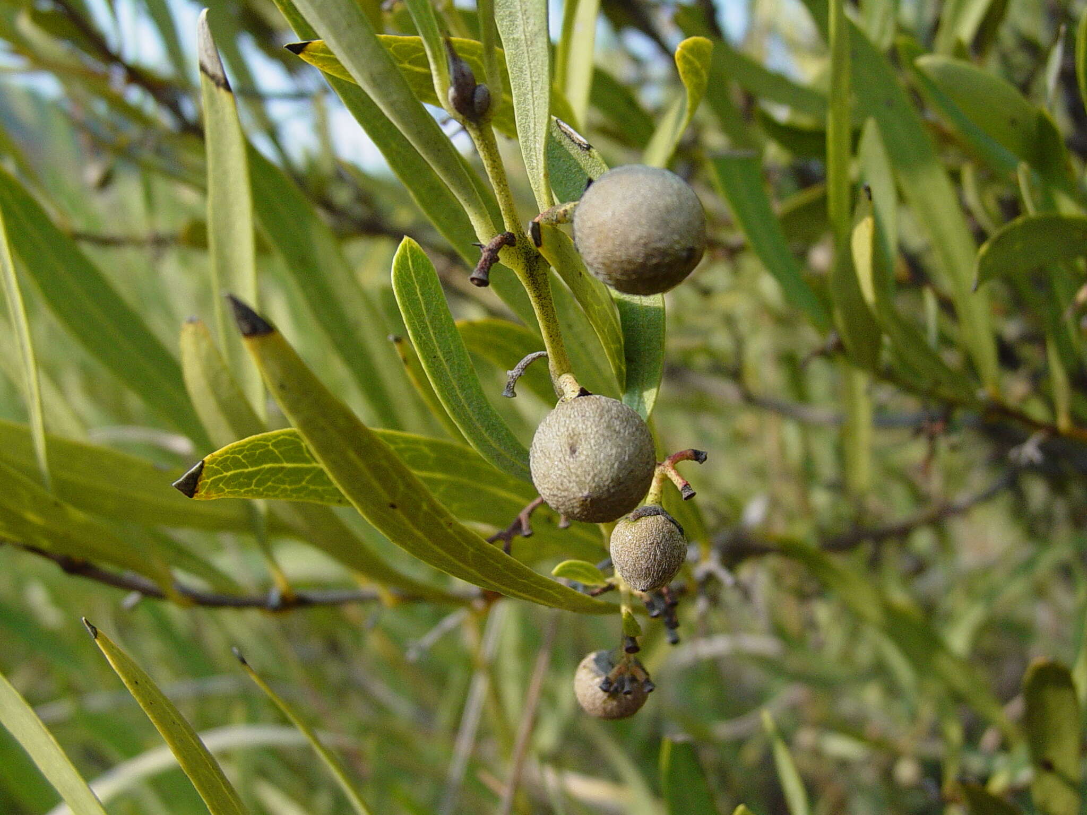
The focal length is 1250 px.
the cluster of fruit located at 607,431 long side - 4.9 centimetres
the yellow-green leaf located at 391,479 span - 4.3 centimetres
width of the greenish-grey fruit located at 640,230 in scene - 1.1 centimetres
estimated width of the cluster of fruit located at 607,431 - 1.4 centimetres
